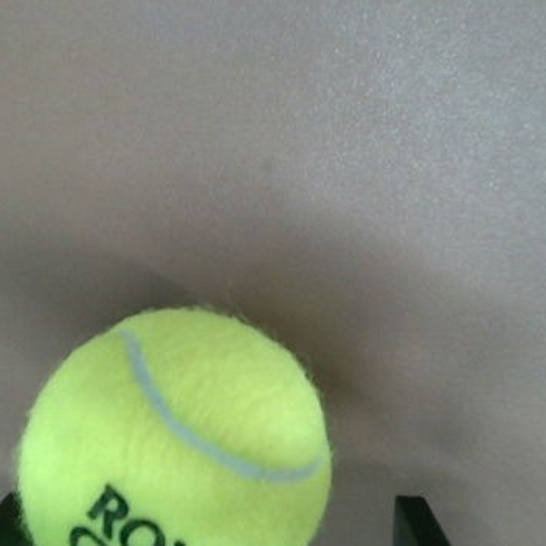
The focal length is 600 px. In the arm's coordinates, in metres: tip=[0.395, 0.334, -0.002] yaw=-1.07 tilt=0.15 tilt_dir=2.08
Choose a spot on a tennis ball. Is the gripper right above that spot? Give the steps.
Tennis ball: pixel (174, 456)
Spot straight below the gripper: (223, 511)
Offset right in the image ≈ 0.003 m
Offset up in the image ≈ 0.037 m
Image right, in the arm's axes = (cos(yaw), sin(yaw)) = (cos(-1.07), sin(-1.07)) = (0.480, -0.877)
Image up, in the arm's axes = (-sin(yaw), cos(yaw)) = (0.877, 0.480)
Move = offset right × image right + offset up × image up = 0.003 × (0.480, -0.877) + 0.037 × (0.877, 0.480) = (0.034, 0.015) m
Goal = tip + move = (0.395, 0.334) + (0.034, 0.015) = (0.429, 0.349) m
Distance to move = √(0.034² + 0.015²) = 0.037 m
Lined up (within 0.02 m)? 0.037 ≥ 0.02, so no
